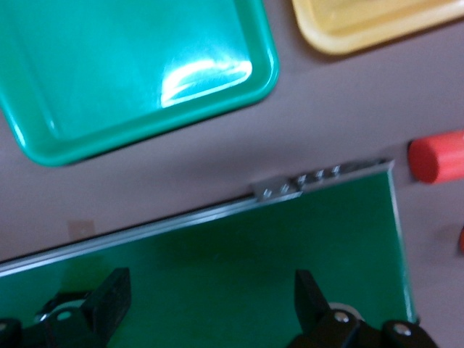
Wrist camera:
- How much distance separates the camera from the yellow tray @ x=341, y=27? Measure in centimeters.
- 26.0 cm
- how far to the green tray @ x=102, y=75 from the fingertips
Measure in centimeters.
- 22.3 cm
- Can you confirm the yellow tray @ x=341, y=27 lies to the right of the end effector?
- Yes
